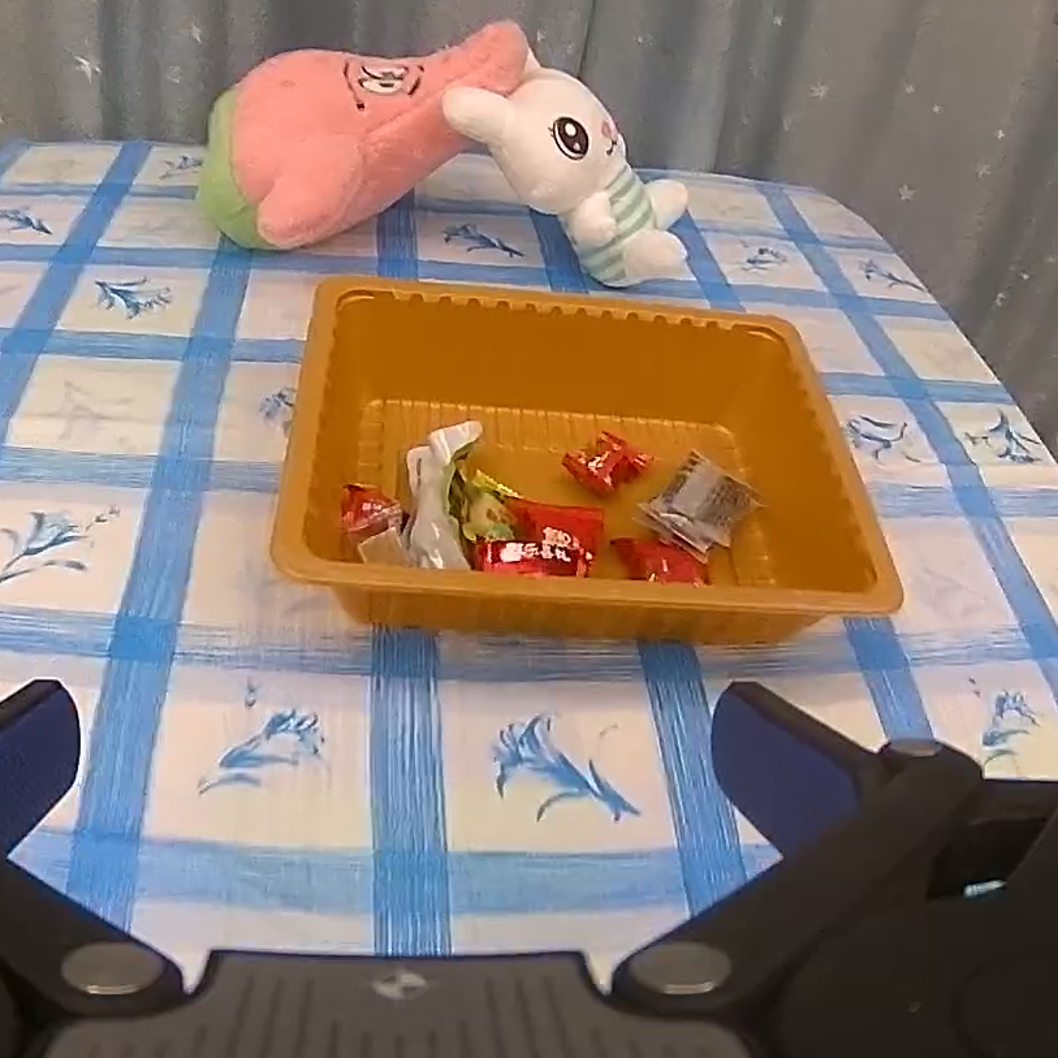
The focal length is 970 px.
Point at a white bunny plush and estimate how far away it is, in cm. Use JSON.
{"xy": [549, 132], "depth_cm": 59.5}
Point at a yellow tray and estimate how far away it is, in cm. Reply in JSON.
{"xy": [397, 361], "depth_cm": 53.7}
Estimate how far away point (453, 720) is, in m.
0.399
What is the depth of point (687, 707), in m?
0.409
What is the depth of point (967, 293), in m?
0.984
